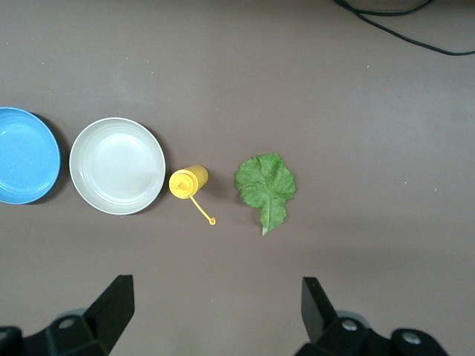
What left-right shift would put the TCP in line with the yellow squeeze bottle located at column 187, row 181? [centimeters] 6.8 left
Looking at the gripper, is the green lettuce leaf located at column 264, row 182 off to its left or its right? right
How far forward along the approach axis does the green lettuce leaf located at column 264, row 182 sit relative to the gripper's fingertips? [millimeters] 425
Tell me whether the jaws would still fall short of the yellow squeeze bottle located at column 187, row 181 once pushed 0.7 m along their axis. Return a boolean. False
